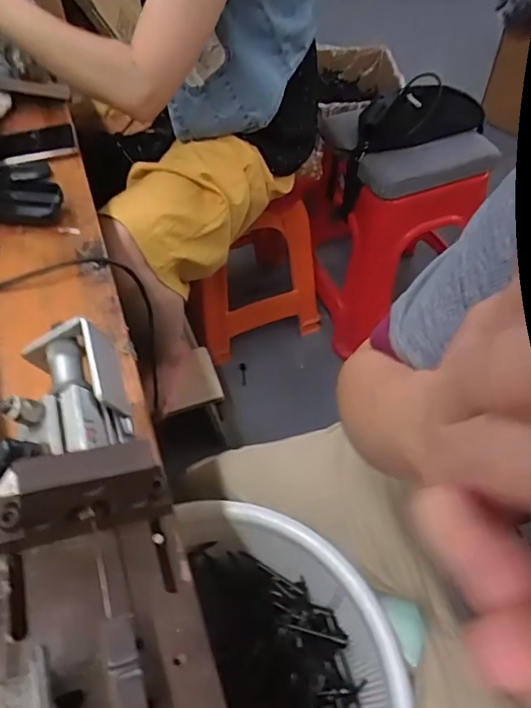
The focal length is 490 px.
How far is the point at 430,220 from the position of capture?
1.075 meters

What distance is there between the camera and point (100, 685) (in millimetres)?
263

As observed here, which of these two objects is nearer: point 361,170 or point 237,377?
point 361,170

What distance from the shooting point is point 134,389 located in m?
0.423

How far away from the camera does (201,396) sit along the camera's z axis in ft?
3.451

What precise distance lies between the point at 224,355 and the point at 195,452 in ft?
1.110

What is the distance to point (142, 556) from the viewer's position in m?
0.315

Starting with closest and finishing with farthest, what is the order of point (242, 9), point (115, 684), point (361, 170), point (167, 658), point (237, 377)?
point (115, 684) → point (167, 658) → point (242, 9) → point (361, 170) → point (237, 377)

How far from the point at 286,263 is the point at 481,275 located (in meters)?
1.275

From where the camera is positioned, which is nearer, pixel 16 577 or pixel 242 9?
pixel 16 577

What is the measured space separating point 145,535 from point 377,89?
151.2cm

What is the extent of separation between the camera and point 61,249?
53.2 centimetres

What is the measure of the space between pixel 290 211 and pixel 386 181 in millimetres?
214

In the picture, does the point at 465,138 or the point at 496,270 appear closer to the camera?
the point at 496,270

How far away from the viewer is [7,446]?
26.4cm

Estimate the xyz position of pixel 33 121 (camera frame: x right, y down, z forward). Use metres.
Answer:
(-0.335, -0.335, 0.714)

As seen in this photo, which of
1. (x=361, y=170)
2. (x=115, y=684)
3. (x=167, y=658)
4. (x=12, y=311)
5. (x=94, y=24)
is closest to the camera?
(x=115, y=684)

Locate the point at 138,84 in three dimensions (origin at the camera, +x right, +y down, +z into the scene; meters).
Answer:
(-0.171, -0.361, 0.664)

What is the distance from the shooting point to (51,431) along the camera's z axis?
29.5 cm

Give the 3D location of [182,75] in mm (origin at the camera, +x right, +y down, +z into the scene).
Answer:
(-117, -395, 703)

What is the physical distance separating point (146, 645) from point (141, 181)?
2.162ft

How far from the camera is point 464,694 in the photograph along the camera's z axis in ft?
1.466

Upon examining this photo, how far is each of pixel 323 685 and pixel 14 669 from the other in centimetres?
35.8
